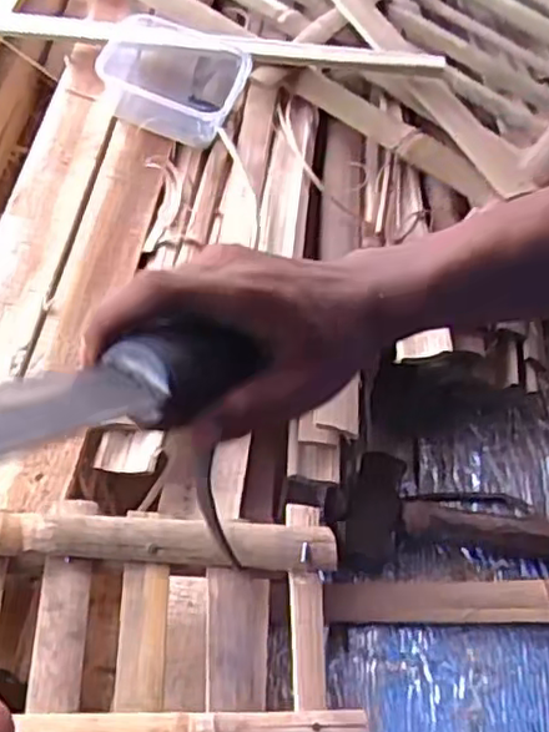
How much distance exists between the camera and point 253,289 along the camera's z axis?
0.988ft

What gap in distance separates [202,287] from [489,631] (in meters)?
0.364

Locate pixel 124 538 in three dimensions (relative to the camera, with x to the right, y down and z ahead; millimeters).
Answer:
(-80, 90, 394)

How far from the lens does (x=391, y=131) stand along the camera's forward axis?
2.002 feet

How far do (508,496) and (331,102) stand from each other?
0.337 metres

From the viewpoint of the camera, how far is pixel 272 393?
1.007 feet

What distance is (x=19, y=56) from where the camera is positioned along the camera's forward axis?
2.052ft

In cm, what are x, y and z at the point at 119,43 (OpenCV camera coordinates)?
(-12.7, -26.3, 61.0)

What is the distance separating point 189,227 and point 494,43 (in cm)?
34.8

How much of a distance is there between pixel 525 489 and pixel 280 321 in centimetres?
36.1

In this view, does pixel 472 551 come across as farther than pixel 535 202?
Yes

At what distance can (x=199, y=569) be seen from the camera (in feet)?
1.327

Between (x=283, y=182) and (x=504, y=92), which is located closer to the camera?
(x=283, y=182)

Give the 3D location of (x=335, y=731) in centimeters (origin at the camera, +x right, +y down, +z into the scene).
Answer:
(2.8, 17.5, 36.7)

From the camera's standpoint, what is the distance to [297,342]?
31.7 cm

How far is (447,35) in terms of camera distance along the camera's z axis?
682 mm

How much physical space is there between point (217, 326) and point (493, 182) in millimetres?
374

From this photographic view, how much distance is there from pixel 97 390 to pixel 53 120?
392 mm

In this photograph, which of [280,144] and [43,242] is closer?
[43,242]

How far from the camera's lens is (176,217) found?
0.548m

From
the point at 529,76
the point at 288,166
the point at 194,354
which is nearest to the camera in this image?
the point at 194,354

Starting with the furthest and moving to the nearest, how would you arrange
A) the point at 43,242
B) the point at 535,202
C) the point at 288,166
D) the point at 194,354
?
the point at 288,166
the point at 43,242
the point at 535,202
the point at 194,354

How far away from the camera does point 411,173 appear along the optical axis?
61.2 cm
